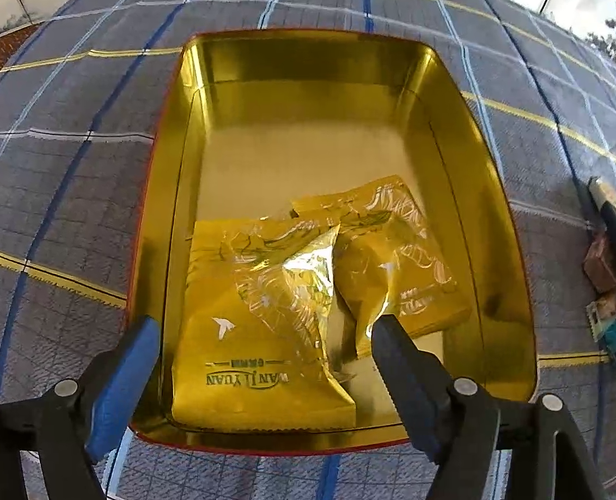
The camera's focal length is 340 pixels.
1. distance from camera to the spot at pixel (318, 145) (centimeters)?
21.2 cm
2. Can you tell how far the spot at pixel (486, 370) is from the camera (centimeters)?
16.1 cm
3. At what distance from the camera does the spot at pixel (323, 186) appear (centimeters)?
20.0 cm
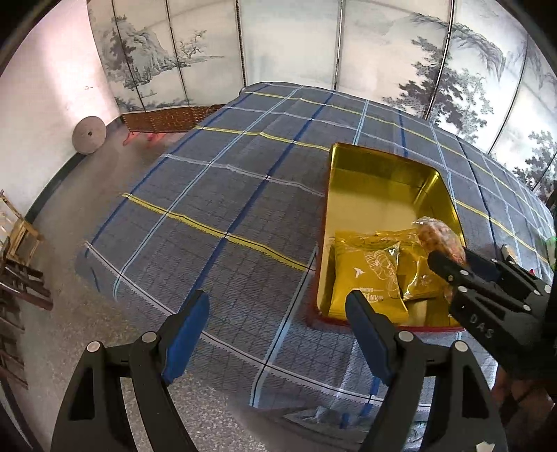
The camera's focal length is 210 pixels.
4. distance from camera to the spot at pixel (170, 150) (centimeters)?
35.7 cm
5. Can you tell how far the spot at pixel (140, 283) is from the camera (centimeters)?
21.1 cm
6. At what distance from the camera does the spot at pixel (286, 69) appear (centimeters)?
85.9 cm
